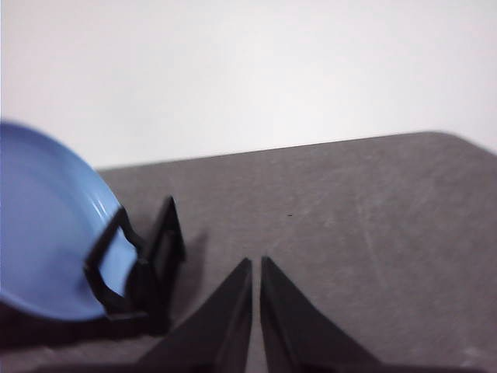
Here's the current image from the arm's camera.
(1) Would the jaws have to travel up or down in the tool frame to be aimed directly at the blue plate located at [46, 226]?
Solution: down
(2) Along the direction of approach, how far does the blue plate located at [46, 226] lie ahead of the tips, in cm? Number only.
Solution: 19.6
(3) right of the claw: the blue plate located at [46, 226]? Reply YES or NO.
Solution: NO
